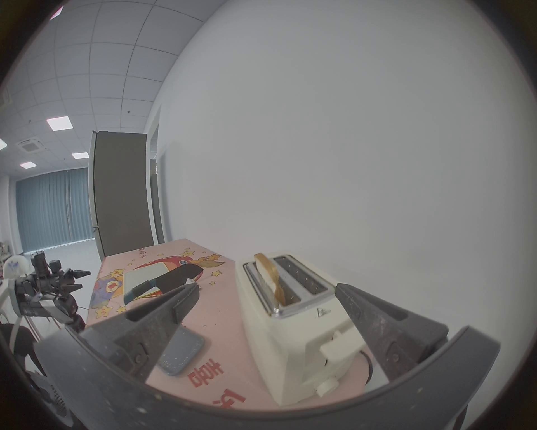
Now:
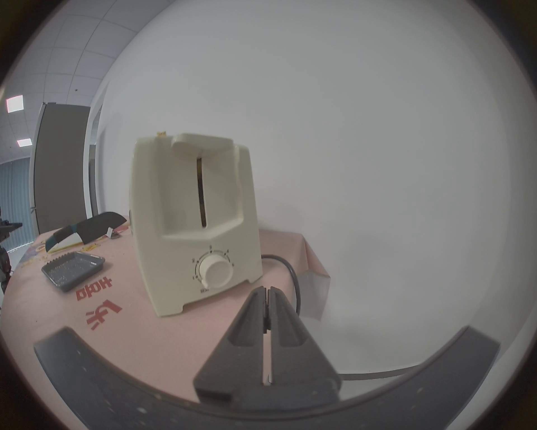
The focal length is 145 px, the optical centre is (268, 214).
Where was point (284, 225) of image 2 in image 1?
hidden
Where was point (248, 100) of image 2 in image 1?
[333, 161]
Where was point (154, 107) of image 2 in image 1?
[216, 145]
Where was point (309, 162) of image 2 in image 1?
[399, 246]
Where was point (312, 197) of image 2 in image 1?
[395, 278]
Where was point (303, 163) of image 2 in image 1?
[393, 245]
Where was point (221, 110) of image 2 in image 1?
[300, 167]
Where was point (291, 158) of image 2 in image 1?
[381, 238]
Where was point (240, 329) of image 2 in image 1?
on the gripper
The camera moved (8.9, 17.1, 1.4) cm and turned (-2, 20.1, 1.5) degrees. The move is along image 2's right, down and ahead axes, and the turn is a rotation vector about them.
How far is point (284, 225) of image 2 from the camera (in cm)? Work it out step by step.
In image 1: hidden, so can't triangulate
Estimated depth ≈ 36.9 cm
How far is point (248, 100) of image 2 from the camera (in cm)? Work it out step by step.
In image 1: (333, 161)
Lens distortion: too large to triangulate
Estimated depth ≈ 33.4 cm
